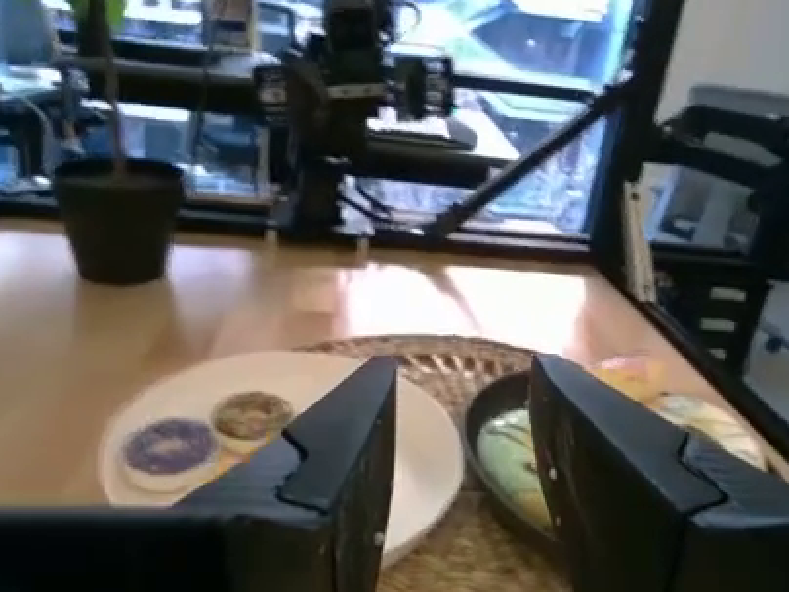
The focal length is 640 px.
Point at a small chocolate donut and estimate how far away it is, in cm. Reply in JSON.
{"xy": [174, 444], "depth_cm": 32.3}
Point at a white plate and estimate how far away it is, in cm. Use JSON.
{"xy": [286, 374], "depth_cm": 41.5}
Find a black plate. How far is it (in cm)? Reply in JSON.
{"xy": [504, 397], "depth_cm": 40.2}
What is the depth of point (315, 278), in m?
0.625
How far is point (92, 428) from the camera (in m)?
0.364
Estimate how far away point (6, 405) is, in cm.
37.4
